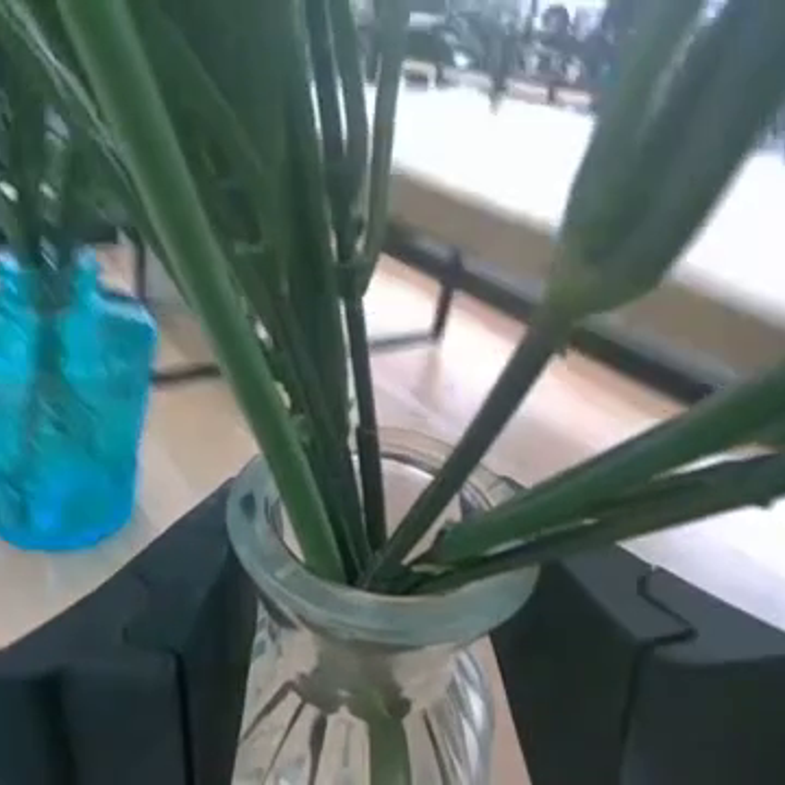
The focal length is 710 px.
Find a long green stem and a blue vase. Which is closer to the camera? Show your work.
Long green stem: pixel (245, 358), depth ≈ 6.9 cm
Blue vase: pixel (46, 341), depth ≈ 22.2 cm
Compare the depths: 6.9 < 22.2
Closer to the camera: long green stem
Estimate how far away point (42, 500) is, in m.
0.239
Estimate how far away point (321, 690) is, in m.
0.095
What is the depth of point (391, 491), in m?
0.096
